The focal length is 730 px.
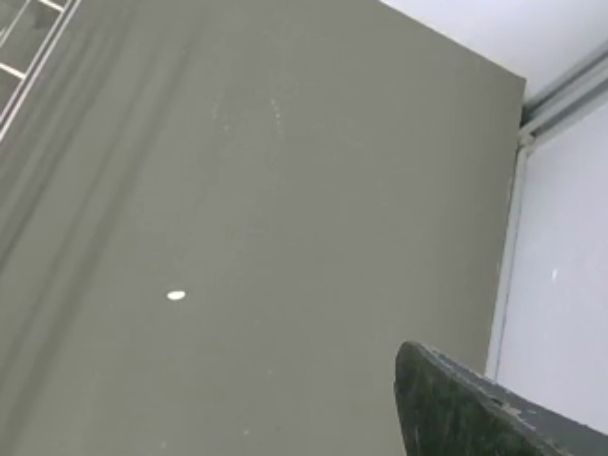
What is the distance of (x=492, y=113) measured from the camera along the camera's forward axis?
66.0 centimetres

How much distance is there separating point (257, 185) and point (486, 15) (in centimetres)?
26.9

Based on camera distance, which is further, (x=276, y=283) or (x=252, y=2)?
(x=252, y=2)

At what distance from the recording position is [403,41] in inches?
25.53

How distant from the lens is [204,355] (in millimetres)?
456

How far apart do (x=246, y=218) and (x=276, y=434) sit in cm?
14.9

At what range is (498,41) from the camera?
66.9 cm

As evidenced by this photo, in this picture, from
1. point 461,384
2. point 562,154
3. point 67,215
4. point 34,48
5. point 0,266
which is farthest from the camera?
point 562,154

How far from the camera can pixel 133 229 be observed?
1.538 feet

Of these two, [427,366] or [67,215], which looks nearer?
[427,366]

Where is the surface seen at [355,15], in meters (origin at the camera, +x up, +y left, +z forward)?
(0.180, -0.042, 0.636)

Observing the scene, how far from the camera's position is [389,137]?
23.52 inches

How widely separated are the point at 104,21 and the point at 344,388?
31.4 centimetres

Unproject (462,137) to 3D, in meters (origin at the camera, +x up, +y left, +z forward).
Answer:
(0.075, -0.130, 0.634)

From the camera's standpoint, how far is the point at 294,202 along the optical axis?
0.534 m

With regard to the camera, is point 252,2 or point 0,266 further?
point 252,2

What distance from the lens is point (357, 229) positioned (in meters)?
0.548

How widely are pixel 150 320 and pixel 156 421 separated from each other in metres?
0.064

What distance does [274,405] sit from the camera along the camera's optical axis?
1.525 ft

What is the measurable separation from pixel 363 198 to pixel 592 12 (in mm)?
249

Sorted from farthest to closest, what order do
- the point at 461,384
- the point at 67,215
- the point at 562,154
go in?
the point at 562,154
the point at 67,215
the point at 461,384

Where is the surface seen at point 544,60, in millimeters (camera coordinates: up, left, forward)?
(147, -208, 677)

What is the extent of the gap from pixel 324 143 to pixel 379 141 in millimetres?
51
